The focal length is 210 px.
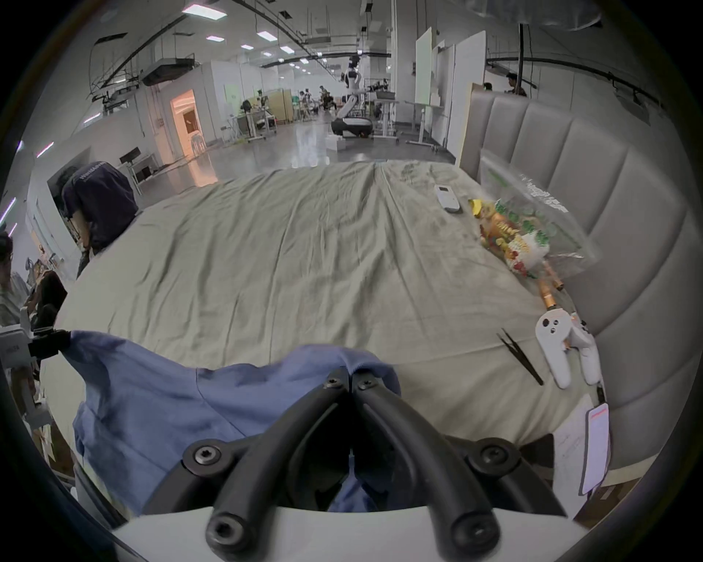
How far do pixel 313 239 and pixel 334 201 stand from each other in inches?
6.52

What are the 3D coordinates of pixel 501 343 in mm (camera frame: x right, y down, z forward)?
(225, 94, 251)

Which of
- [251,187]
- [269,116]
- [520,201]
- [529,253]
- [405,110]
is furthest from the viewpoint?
[269,116]

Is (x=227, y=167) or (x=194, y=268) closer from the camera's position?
(x=194, y=268)

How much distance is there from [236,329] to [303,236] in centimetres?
23.0

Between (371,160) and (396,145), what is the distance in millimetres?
949

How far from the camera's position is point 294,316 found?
300 mm

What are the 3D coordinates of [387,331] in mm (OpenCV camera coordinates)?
(50, 70, 280)

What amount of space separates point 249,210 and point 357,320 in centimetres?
45.3

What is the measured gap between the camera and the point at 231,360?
0.252 m

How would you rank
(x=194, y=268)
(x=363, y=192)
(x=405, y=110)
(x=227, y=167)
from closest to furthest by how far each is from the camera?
(x=194, y=268)
(x=363, y=192)
(x=227, y=167)
(x=405, y=110)

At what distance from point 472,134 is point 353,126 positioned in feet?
10.286

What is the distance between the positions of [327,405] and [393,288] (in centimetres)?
26.6

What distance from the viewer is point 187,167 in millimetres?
3510

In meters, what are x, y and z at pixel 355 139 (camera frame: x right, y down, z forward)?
(0.059, -2.425, 3.018)

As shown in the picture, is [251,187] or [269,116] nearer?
[251,187]

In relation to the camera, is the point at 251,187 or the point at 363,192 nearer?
the point at 363,192

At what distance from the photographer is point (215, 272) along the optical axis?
0.365 meters

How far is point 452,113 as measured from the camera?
6.728 ft

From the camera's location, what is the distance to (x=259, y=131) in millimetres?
4338

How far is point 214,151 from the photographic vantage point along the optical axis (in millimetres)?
4026

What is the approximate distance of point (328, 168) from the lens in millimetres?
703

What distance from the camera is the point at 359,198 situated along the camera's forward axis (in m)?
0.522
